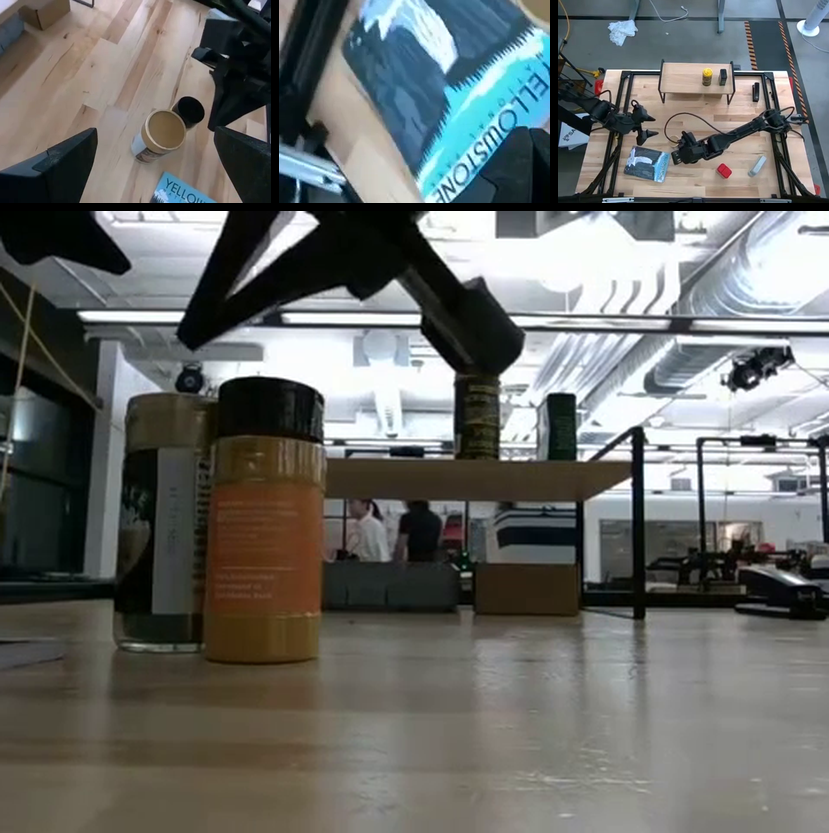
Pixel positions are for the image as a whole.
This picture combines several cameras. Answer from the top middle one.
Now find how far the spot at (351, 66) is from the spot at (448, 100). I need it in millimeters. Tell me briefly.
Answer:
The estimated distance from the spot at (351, 66) to the spot at (448, 100) is 137 mm.
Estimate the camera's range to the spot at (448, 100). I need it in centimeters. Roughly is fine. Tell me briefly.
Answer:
The distance between the lens and the spot at (448, 100) is 29 cm.
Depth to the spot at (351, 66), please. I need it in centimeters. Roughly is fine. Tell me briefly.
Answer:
In this image, the depth of the spot at (351, 66) is roughly 39 cm.
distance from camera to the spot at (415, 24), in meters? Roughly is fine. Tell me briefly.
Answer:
The camera is separated from the spot at (415, 24) by 0.32 m.
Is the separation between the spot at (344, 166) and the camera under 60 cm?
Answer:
Yes
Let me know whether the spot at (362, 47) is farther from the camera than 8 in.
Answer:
Yes
